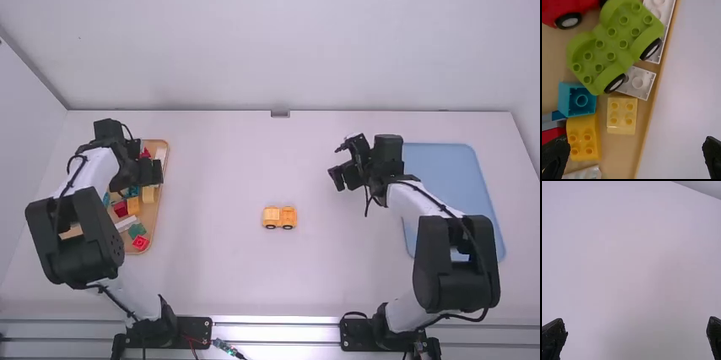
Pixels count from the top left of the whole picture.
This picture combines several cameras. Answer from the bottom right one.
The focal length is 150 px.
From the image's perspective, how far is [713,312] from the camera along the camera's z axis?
0.665ft

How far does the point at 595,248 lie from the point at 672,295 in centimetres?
14.2

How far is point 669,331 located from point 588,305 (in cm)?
11.9

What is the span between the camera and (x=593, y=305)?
8.23 inches

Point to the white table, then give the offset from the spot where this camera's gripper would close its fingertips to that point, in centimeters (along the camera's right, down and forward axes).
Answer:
(638, 330), offset (0.6, 4.5, 10.2)

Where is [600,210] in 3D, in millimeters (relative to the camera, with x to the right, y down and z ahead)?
(-57, -111, 271)

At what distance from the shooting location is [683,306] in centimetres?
20.7

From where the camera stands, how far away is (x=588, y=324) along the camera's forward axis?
19.9 centimetres

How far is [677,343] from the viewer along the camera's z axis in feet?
0.62

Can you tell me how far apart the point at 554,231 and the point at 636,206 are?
0.499ft

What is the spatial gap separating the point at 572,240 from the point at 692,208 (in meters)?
0.22

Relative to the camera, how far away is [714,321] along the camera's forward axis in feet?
0.28

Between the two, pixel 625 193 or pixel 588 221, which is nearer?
pixel 588 221

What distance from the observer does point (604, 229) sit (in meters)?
0.26

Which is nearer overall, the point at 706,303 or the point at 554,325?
the point at 554,325

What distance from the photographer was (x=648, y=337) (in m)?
0.19

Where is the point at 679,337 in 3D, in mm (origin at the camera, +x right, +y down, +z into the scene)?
(64, 90, 192)

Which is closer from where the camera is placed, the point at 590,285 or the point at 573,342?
the point at 573,342
